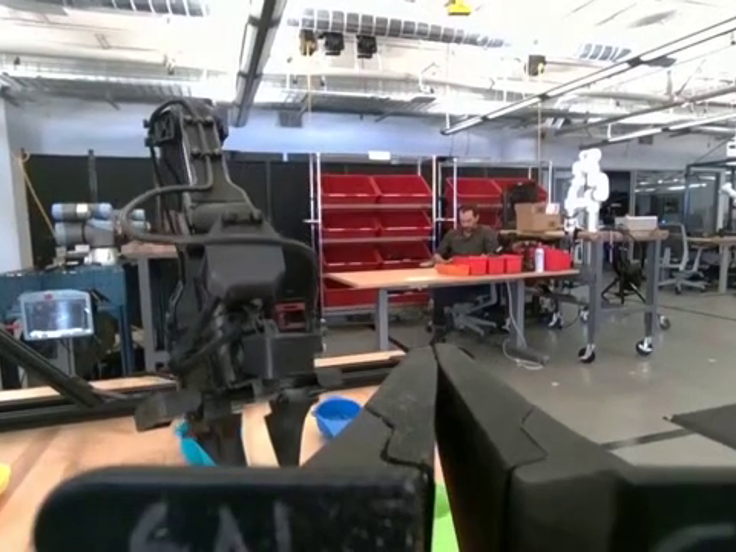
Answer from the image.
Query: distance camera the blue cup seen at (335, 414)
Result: Somewhere near 0.63 meters.
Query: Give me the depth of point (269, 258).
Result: It's roughly 0.41 meters from the lens.
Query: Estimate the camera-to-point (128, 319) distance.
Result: About 2.69 meters.
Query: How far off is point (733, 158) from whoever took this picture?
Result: Looks like 5.20 meters.
